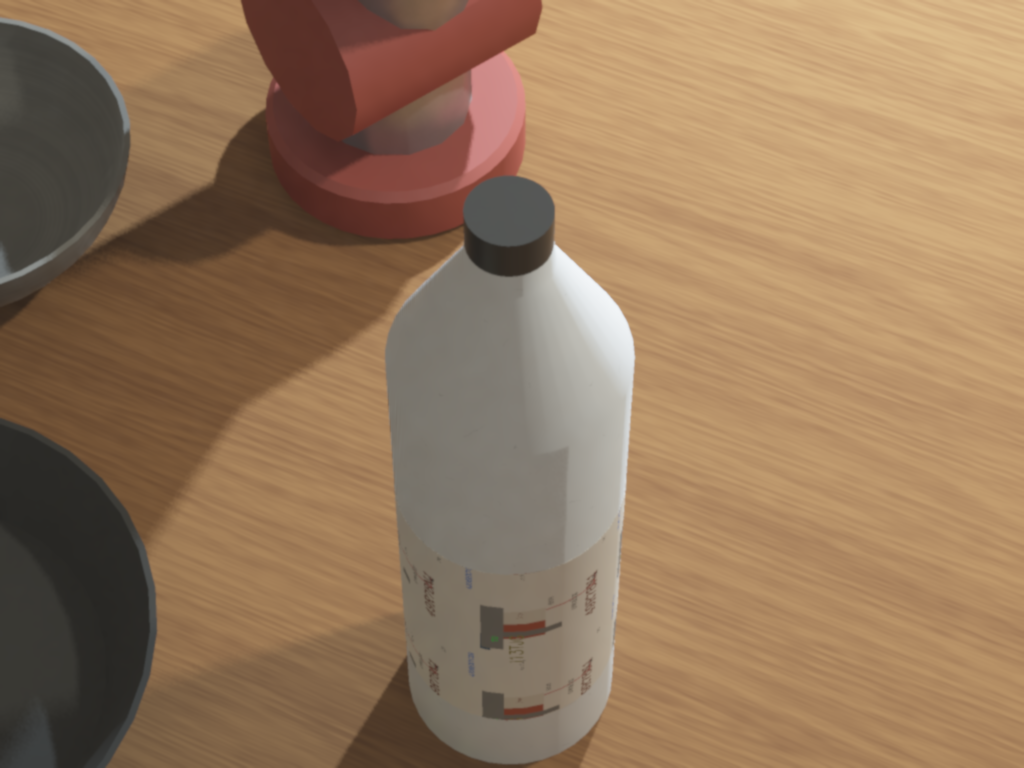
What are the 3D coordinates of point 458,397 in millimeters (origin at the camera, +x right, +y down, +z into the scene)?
(-18, 5, 793)

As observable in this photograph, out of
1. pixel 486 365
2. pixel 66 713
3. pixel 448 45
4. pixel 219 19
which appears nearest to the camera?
pixel 486 365

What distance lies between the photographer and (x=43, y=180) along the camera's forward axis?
1.169 meters

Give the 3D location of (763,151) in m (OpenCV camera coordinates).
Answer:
(0.128, -0.118, 1.188)

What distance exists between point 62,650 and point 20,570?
4.7 cm

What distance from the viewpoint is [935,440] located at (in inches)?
42.69

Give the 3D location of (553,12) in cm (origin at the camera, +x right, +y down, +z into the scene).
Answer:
(2.2, -19.8, 124.5)

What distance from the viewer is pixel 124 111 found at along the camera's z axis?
3.690 ft

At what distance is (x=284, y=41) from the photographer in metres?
1.094

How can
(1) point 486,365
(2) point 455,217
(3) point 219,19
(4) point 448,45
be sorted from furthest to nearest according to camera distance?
(3) point 219,19 > (2) point 455,217 > (4) point 448,45 > (1) point 486,365

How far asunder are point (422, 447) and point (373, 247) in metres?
0.349

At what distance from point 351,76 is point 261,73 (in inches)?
7.09

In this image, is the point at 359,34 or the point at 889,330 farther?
the point at 889,330

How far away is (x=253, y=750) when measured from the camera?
0.992 meters

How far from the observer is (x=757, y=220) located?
3.810 feet

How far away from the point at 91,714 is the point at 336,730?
0.105 m

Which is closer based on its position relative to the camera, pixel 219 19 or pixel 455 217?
pixel 455 217

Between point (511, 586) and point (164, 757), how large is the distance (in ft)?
0.681

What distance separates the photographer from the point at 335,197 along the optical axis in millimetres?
1134

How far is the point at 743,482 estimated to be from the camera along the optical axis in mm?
1071

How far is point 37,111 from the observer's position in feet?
3.857

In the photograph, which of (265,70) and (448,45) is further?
(265,70)

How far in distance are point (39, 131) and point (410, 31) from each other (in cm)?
22.6
